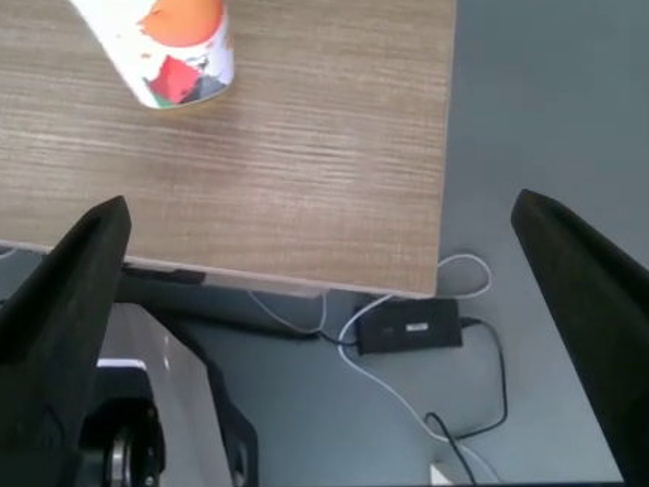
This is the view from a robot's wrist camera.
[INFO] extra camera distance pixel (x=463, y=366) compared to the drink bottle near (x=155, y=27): 32.0 inches.
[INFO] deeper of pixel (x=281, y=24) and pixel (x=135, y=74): Pixel (x=281, y=24).
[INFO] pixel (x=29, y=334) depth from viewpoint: 3.1 inches.
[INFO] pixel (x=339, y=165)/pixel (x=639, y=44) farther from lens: Pixel (x=639, y=44).
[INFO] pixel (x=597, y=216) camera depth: 41.4 inches.
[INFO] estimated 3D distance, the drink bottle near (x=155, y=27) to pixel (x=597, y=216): 41.8 inches.
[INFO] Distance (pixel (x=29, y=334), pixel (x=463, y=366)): 39.4 inches.
